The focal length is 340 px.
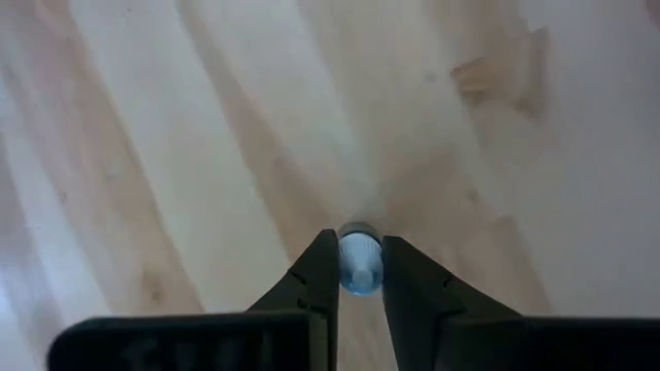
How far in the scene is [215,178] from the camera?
0.463 feet

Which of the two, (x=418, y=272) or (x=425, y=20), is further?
(x=425, y=20)

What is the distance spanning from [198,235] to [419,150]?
0.099 meters

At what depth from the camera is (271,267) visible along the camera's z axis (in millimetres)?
141

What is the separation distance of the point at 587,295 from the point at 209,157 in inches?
6.40

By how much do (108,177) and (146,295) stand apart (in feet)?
0.179

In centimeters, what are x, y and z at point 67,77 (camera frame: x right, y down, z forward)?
(-11.5, -4.9, 14.4)

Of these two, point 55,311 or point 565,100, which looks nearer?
point 565,100

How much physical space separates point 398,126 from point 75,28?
144 millimetres

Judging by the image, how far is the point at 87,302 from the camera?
150mm

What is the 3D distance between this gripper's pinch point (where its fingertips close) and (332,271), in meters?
0.034

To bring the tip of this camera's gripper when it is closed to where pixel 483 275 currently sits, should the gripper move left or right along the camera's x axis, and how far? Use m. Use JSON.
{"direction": "right", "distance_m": 0.050}

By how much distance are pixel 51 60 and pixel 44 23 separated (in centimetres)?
1.6

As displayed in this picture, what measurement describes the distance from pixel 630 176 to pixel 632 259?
0.032m

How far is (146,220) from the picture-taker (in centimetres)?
14.5

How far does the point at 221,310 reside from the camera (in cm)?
14.5

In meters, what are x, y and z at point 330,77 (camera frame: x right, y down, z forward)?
(-0.001, -0.045, 0.134)

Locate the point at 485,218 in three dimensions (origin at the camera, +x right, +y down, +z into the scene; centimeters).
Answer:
(6.1, 1.2, 13.2)

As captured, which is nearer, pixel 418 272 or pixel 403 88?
pixel 418 272

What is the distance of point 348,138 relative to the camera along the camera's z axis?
0.442 ft

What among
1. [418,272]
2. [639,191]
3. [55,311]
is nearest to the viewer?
[418,272]

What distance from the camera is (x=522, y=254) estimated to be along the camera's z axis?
0.432ft

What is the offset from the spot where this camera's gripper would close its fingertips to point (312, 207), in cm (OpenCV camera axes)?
(-1.8, -1.1, 2.8)

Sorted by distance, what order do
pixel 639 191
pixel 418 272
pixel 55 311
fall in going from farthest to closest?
pixel 55 311, pixel 639 191, pixel 418 272

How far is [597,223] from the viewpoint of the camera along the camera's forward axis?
5.06 inches

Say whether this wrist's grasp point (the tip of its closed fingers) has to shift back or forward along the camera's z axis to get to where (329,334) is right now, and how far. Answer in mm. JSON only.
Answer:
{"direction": "back", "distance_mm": 54}

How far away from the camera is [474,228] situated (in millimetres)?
133
